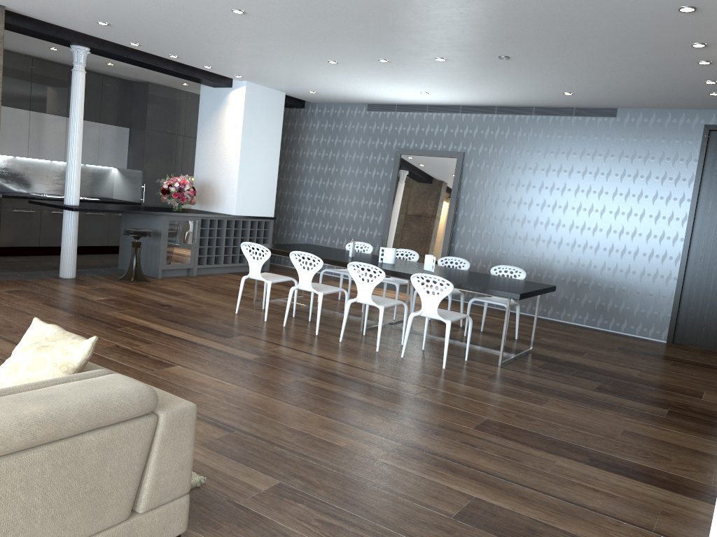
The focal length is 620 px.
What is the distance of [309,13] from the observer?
547cm

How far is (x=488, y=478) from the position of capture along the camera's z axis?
3423 mm

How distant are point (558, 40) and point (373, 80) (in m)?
3.24

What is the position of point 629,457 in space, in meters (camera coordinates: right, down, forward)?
(1.73, 1.21, 3.96)

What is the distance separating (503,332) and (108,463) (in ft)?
14.4

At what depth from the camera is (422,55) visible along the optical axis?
657 centimetres

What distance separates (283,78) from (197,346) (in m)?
4.88

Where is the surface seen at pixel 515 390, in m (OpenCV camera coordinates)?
(1.31, 1.02, 5.17)

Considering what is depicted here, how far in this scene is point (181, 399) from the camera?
246 cm

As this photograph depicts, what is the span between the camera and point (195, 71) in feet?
29.5

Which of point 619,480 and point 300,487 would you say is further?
point 619,480

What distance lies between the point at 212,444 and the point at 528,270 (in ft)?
21.5

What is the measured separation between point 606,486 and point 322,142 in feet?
27.8

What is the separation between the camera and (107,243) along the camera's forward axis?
10474 mm

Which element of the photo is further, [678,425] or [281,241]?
[281,241]

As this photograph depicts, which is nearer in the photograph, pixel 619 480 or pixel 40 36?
pixel 619 480

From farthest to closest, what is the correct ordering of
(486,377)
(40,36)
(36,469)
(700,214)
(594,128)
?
(594,128) → (700,214) → (40,36) → (486,377) → (36,469)

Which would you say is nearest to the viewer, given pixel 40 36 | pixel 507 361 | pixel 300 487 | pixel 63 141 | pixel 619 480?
pixel 300 487

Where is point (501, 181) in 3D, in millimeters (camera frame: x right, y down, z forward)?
(2125, -1294, 9217)

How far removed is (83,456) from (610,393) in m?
4.59

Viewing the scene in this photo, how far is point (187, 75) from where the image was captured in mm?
8907

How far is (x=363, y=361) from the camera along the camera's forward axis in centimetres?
553

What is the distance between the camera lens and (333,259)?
22.4ft
